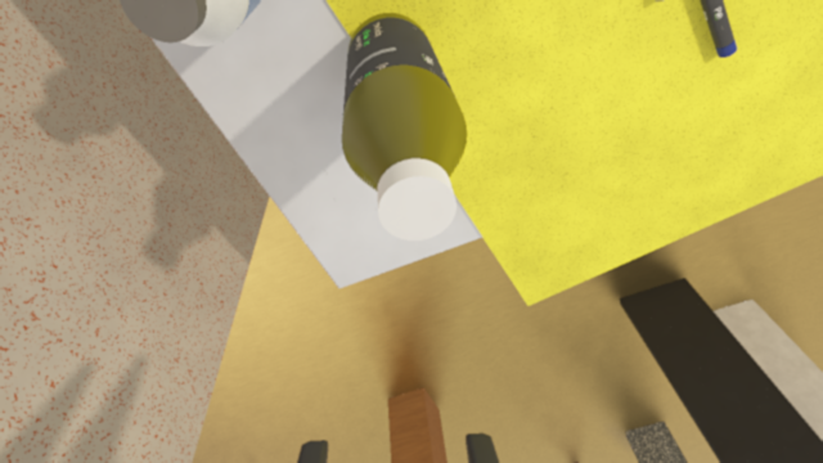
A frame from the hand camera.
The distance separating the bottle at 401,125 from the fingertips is 0.118 m.
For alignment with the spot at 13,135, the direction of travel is left.
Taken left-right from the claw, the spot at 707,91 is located 0.260 m to the right.
